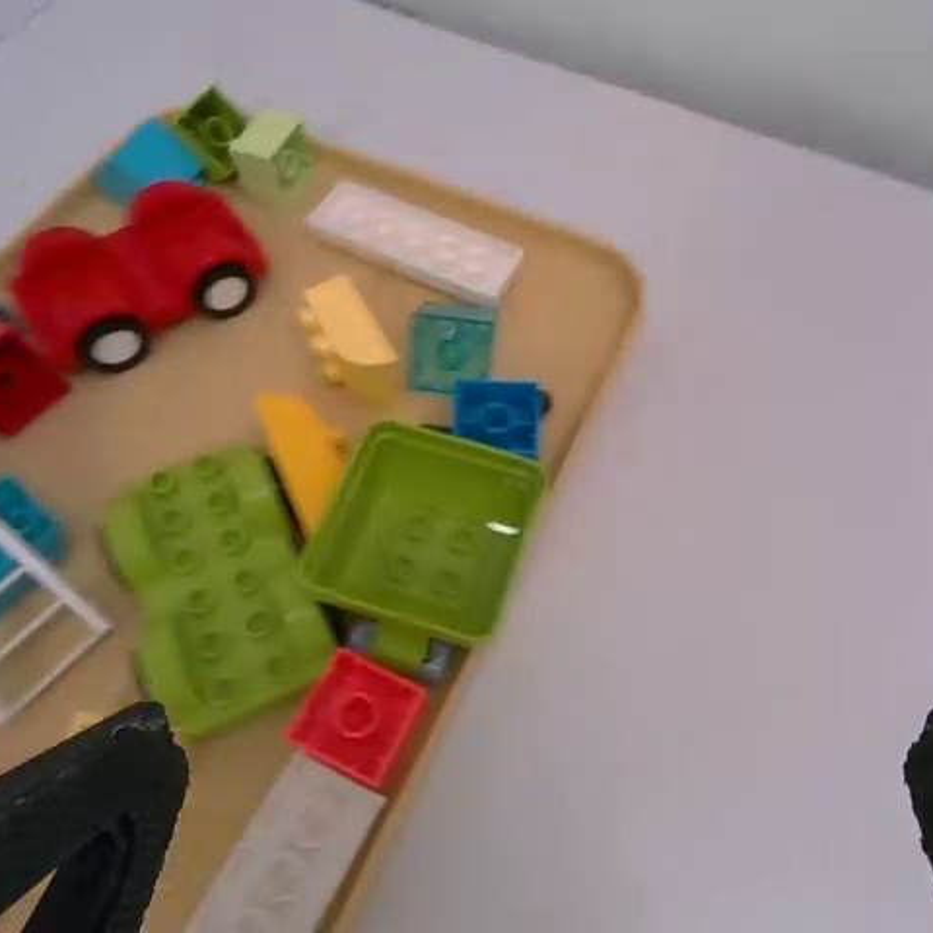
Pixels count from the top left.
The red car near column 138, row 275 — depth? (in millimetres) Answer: Around 315 millimetres.
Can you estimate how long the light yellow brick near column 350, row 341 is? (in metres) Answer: Around 0.055 metres.
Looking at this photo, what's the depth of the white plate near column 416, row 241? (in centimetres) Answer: Around 34.6 centimetres.
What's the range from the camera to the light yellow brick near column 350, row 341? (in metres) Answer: Around 0.292 metres.
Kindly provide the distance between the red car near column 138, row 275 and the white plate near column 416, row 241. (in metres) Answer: Around 0.118 metres.
